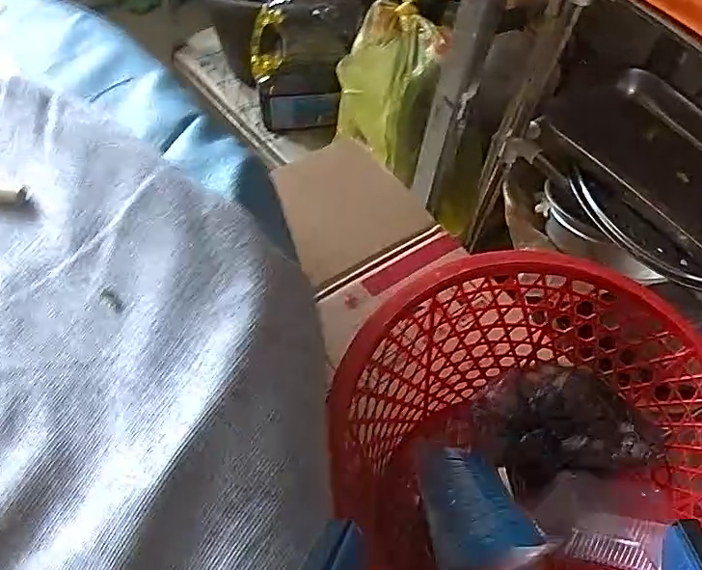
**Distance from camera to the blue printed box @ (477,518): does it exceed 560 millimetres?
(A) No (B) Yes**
A

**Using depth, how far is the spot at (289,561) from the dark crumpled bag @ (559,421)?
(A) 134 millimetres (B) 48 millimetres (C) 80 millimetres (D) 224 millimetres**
D

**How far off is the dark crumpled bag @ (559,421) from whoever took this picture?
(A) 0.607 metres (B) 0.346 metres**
B

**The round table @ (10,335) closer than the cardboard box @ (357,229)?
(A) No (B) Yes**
B

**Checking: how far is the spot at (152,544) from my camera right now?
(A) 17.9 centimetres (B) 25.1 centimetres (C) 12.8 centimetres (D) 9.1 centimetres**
A

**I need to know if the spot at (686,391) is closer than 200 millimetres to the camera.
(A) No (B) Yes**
A

